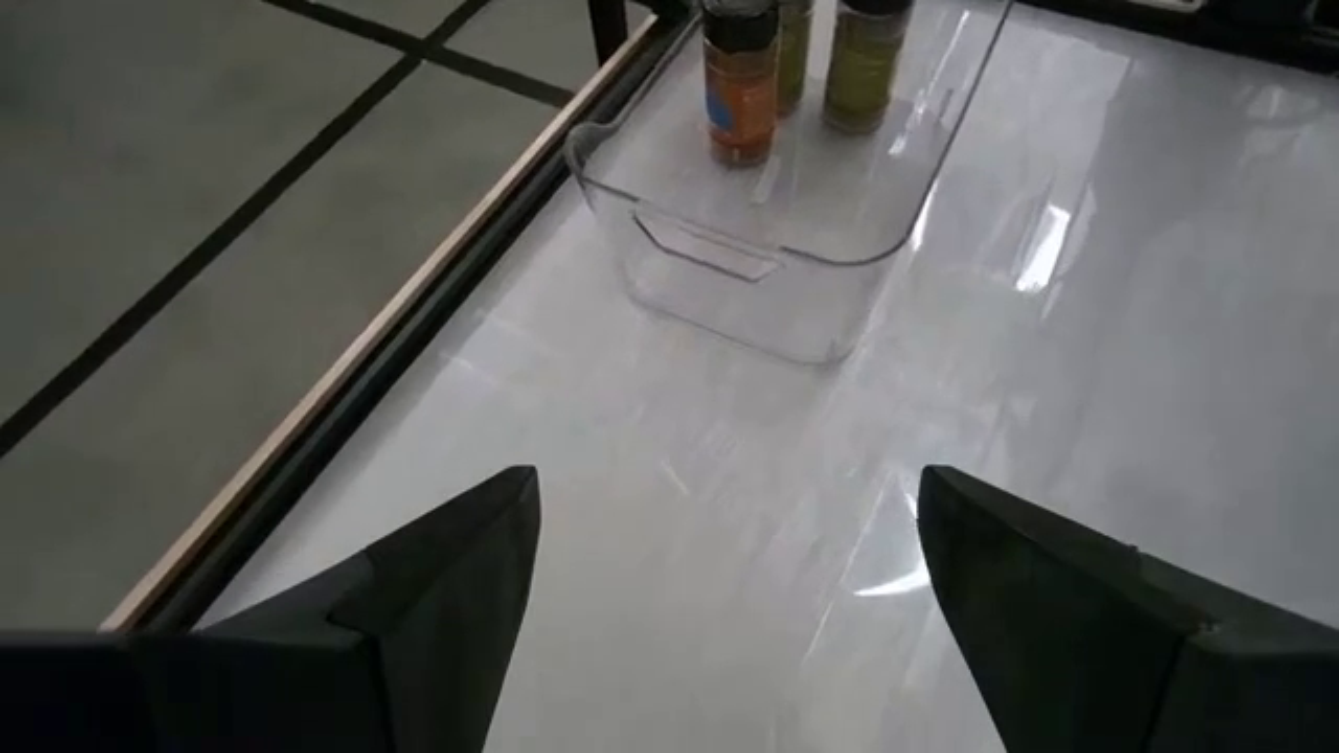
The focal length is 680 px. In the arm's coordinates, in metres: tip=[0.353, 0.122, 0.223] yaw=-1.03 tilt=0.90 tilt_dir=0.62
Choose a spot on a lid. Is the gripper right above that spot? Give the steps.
Lid: pixel (745, 32)
Going straight down, the gripper lands at: (750, 689)
Offset right in the picture: about 0.017 m
Offset up in the picture: about 0.318 m
Picture right, in the arm's axes = (cos(yaw), sin(yaw)) = (cos(-1.03), sin(-1.03)) = (0.515, -0.857)
Picture up, in the arm's axes = (-sin(yaw), cos(yaw)) = (0.857, 0.515)
Move = offset right * picture right + offset up * picture up = 0.017 * (0.515, -0.857) + 0.318 * (0.857, 0.515) = (0.281, 0.149) m
New position = tip + move = (0.353, 0.122) + (0.281, 0.149) = (0.634, 0.271) m
Length of the move = sqrt(0.281^2 + 0.149^2) = 0.318 m
Lined up (within 0.02 m)? 0.318 >= 0.02, so no
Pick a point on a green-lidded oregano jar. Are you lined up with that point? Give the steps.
Green-lidded oregano jar: pixel (852, 97)
Going straight down, the gripper lands at: (750, 689)
Offset right in the picture: about 0.087 m
Offset up in the picture: about 0.348 m
Picture right, in the arm's axes = (cos(yaw), sin(yaw)) = (cos(-1.03), sin(-1.03)) = (0.515, -0.857)
Picture up, in the arm's axes = (-sin(yaw), cos(yaw)) = (0.857, 0.515)
Move = offset right * picture right + offset up * picture up = 0.087 * (0.515, -0.857) + 0.348 * (0.857, 0.515) = (0.343, 0.105) m
New position = tip + move = (0.353, 0.122) + (0.343, 0.105) = (0.696, 0.227) m
Length of the move = sqrt(0.343^2 + 0.105^2) = 0.359 m
Lined up (within 0.02 m)? 0.359 >= 0.02, so no
